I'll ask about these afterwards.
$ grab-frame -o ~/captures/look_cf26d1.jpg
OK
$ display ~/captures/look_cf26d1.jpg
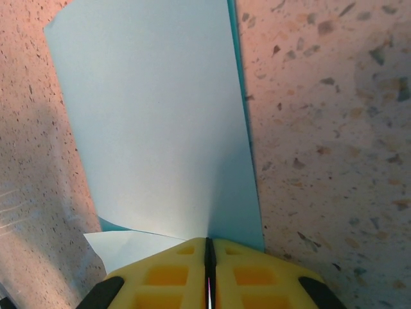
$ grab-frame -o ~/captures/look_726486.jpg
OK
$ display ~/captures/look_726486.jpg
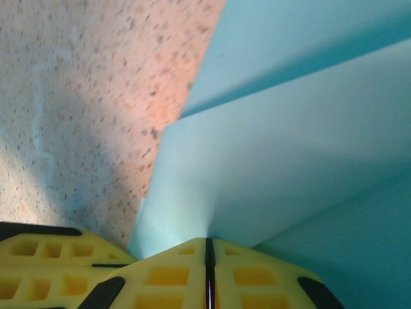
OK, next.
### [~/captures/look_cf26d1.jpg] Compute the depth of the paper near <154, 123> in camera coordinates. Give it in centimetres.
10 centimeters

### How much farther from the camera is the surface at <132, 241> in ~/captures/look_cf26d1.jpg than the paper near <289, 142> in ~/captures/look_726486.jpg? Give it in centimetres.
6 centimeters

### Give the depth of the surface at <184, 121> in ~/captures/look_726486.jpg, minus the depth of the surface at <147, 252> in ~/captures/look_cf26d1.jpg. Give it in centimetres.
-3 centimeters

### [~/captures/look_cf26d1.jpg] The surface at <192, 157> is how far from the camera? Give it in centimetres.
9 centimeters

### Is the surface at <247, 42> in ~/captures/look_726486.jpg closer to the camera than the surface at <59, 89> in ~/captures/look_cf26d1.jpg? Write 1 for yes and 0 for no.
1

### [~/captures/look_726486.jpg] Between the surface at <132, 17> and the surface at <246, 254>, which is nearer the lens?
The surface at <246, 254>

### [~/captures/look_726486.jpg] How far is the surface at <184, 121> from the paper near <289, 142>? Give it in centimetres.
4 centimeters

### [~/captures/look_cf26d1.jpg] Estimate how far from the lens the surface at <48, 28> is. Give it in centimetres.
13 centimeters

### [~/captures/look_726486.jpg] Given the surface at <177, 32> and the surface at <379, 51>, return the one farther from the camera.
The surface at <177, 32>

